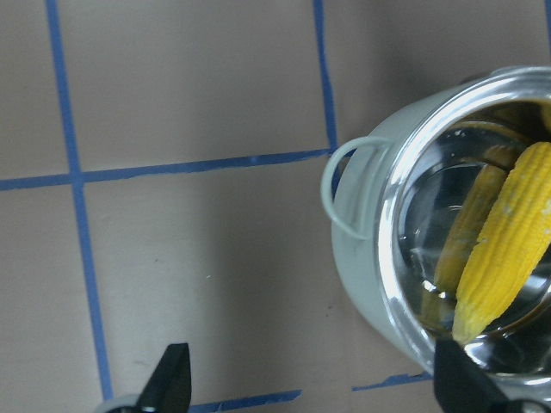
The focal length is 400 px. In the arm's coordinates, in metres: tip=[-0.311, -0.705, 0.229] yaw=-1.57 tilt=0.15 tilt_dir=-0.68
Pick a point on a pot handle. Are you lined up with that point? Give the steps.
Pot handle: at (377, 142)
Spot straight below the gripper: (270, 268)
Gap right in the picture: about 0.066 m
Gap up in the picture: about 0.101 m
Picture right, in the arm's axes = (cos(yaw), sin(yaw)) = (cos(-1.57), sin(-1.57)) = (0.001, -1.000)
Picture up, in the arm's axes = (-sin(yaw), cos(yaw)) = (1.000, 0.001)
Move = gap right * picture right + gap up * picture up = 0.066 * (0.001, -1.000) + 0.101 * (1.000, 0.001) = (0.101, -0.066) m
Goal = tip + move = (-0.311, -0.705) + (0.101, -0.066) = (-0.210, -0.771) m
Length of the move = sqrt(0.101^2 + (-0.066)^2) = 0.121 m
Lined up (within 0.02 m)? 0.121 >= 0.02, so no
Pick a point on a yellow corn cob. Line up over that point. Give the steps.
Yellow corn cob: at (513, 240)
Spot straight below the gripper: (270, 268)
Gap right in the picture: about 0.188 m
Gap up in the picture: about 0.029 m
Picture right, in the arm's axes = (cos(yaw), sin(yaw)) = (cos(-1.57), sin(-1.57)) = (0.001, -1.000)
Picture up, in the arm's axes = (-sin(yaw), cos(yaw)) = (1.000, 0.001)
Move = gap right * picture right + gap up * picture up = 0.188 * (0.001, -1.000) + 0.029 * (1.000, 0.001) = (0.029, -0.188) m
Goal = tip + move = (-0.311, -0.705) + (0.029, -0.188) = (-0.282, -0.893) m
Length of the move = sqrt(0.029^2 + (-0.188)^2) = 0.190 m
Lined up before moving (within 0.02 m)? 0.190 >= 0.02, so no
